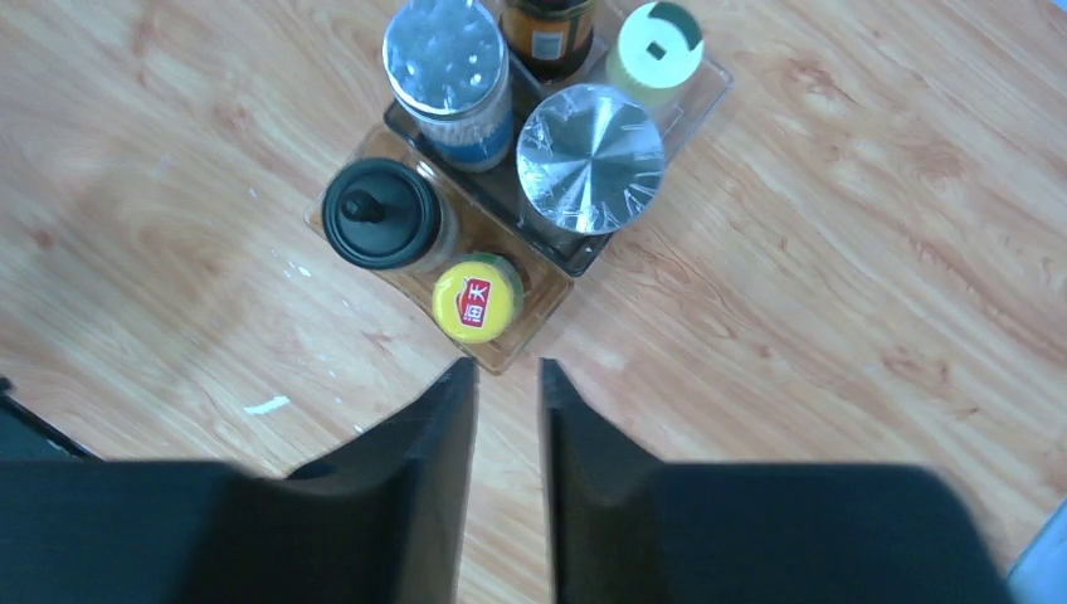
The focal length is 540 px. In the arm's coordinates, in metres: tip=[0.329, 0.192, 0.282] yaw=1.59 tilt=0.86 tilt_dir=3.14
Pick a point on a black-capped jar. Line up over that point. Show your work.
Black-capped jar: at (390, 227)
Where the gripper would land: (514, 324)
Offset right in the picture ≈ -0.066 m
Offset up in the picture ≈ 0.058 m
Picture right, in the arm's axes = (cos(yaw), sin(yaw)) = (cos(1.59), sin(1.59)) = (-0.019, 1.000)
Picture up, in the arm's axes = (-sin(yaw), cos(yaw)) = (-1.000, -0.019)
Move = offset right · picture right + offset up · picture up = -0.066 · (-0.019, 1.000) + 0.058 · (-1.000, -0.019) = (-0.057, -0.067) m
Goal = tip + move = (0.329, 0.192) + (-0.057, -0.067) = (0.272, 0.125) m
Length of the move = √((-0.057)² + (-0.067)²) = 0.088 m
Already lined up (within 0.02 m)? 0.088 ≥ 0.02, so no
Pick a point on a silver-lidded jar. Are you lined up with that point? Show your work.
Silver-lidded jar: at (442, 49)
Where the gripper would land: (514, 324)
Offset right in the picture ≈ -0.032 m
Offset up in the picture ≈ 0.134 m
Picture right, in the arm's axes = (cos(yaw), sin(yaw)) = (cos(1.59), sin(1.59)) = (-0.019, 1.000)
Picture up, in the arm's axes = (-sin(yaw), cos(yaw)) = (-1.000, -0.019)
Move = offset right · picture right + offset up · picture up = -0.032 · (-0.019, 1.000) + 0.134 · (-1.000, -0.019) = (-0.133, -0.035) m
Goal = tip + move = (0.329, 0.192) + (-0.133, -0.035) = (0.196, 0.157) m
Length of the move = √((-0.133)² + (-0.035)²) = 0.138 m
Lined up (within 0.02 m)? 0.138 ≥ 0.02, so no
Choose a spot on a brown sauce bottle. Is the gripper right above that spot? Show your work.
Brown sauce bottle: at (546, 25)
Where the gripper would land: (514, 324)
Offset right in the picture ≈ 0.019 m
Offset up in the picture ≈ 0.177 m
Picture right, in the arm's axes = (cos(yaw), sin(yaw)) = (cos(1.59), sin(1.59)) = (-0.019, 1.000)
Picture up, in the arm's axes = (-sin(yaw), cos(yaw)) = (-1.000, -0.019)
Move = offset right · picture right + offset up · picture up = 0.019 · (-0.019, 1.000) + 0.177 · (-1.000, -0.019) = (-0.177, 0.016) m
Goal = tip + move = (0.329, 0.192) + (-0.177, 0.016) = (0.152, 0.208) m
Length of the move = √((-0.177)² + 0.016²) = 0.178 m
Lined up (within 0.02 m)? 0.178 ≥ 0.02, so no
